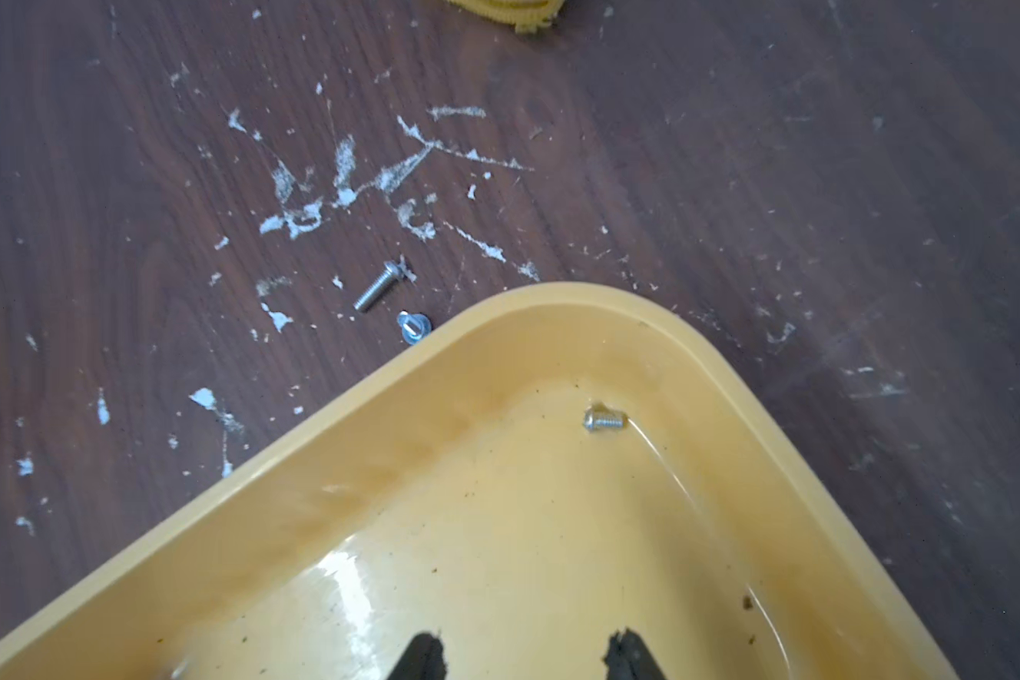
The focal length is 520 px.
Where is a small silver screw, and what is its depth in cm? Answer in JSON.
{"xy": [396, 272], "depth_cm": 20.4}
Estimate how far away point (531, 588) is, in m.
0.178
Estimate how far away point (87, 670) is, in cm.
15.7
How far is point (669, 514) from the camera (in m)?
0.176
